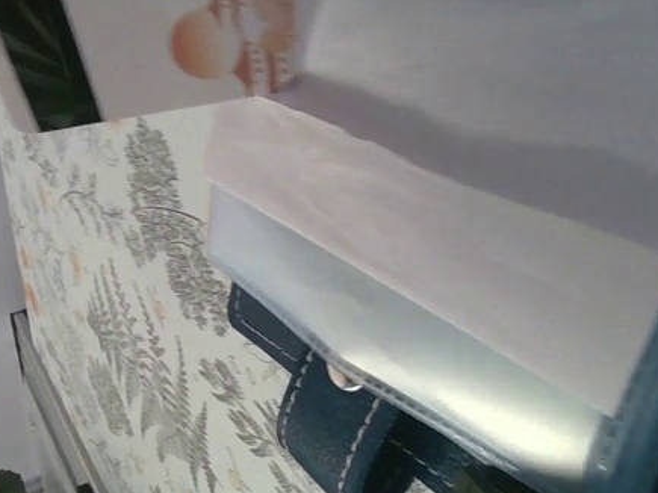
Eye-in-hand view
**Depth reading at pixel (512,168)? Give it in cm. Return JSON.**
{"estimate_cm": 8.6}

**Depth reading at pixel (158,300)? Give it in cm. Return JSON.**
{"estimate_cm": 25.7}

**Depth reading at pixel (108,189)? Give it in cm. Return JSON.**
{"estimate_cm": 27.6}

**Depth reading at pixel (244,99)? Give it in cm. Return JSON.**
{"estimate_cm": 12.7}

**Depth reading at pixel (156,89)? Give it in cm. Return JSON.**
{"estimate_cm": 11.4}

**Depth reading at pixel (499,96)? Give it in cm. Return JSON.**
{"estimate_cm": 9.1}

